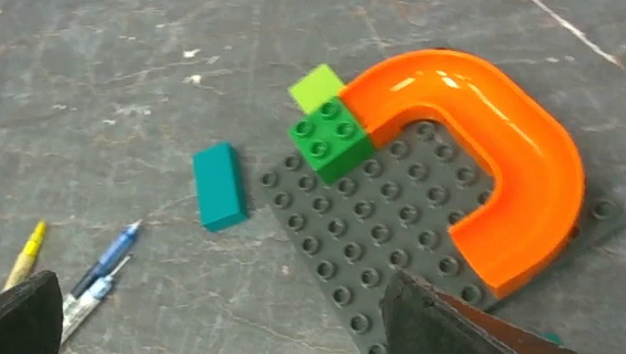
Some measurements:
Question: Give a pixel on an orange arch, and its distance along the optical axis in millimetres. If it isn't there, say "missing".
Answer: column 508, row 153, 257mm

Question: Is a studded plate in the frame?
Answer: yep

